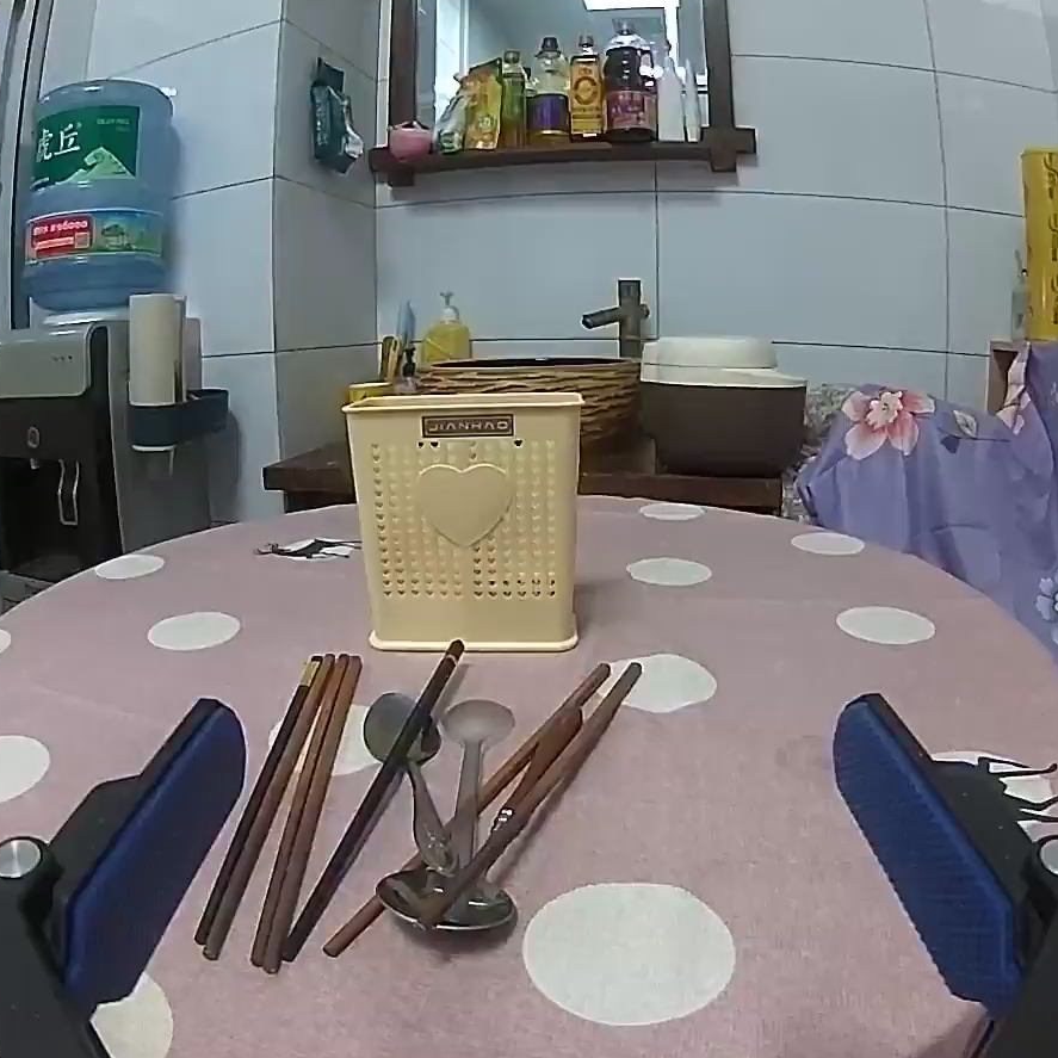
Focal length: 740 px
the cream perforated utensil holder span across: 13.2 cm
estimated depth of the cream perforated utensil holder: 43.4 cm
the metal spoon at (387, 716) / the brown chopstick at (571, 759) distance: 10.1 cm
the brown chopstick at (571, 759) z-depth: 32.1 cm
